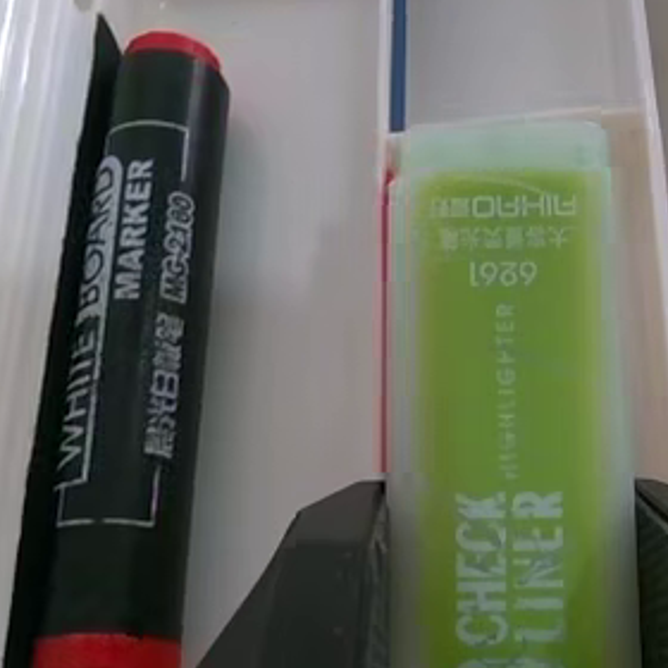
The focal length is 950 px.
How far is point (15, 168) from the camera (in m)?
0.127
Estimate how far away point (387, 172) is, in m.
0.109
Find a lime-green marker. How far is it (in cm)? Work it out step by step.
Position in the image: (504, 461)
Opposite edges: (397, 563), (633, 563)
Apparent size = 633 − 397 = 236 px
True size ≈ 2.2 cm
Depth = focal length × true size / apparent size = 950 × 2.2 / 236 = 8.9 cm
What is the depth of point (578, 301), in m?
0.095
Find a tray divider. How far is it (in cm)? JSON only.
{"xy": [387, 5], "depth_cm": 13.0}
